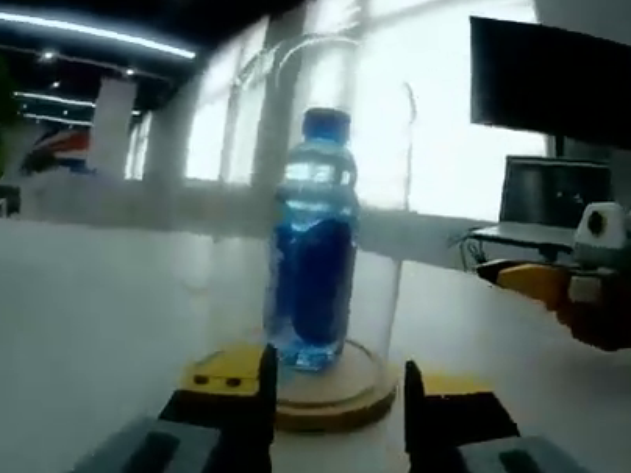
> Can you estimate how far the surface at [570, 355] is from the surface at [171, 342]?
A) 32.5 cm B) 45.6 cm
B
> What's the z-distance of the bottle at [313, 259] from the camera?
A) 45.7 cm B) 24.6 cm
B
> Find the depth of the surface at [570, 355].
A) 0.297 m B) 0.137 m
A
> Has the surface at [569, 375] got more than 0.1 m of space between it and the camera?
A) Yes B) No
A
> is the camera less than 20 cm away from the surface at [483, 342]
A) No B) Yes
A
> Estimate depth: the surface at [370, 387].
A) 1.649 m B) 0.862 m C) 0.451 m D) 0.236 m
D
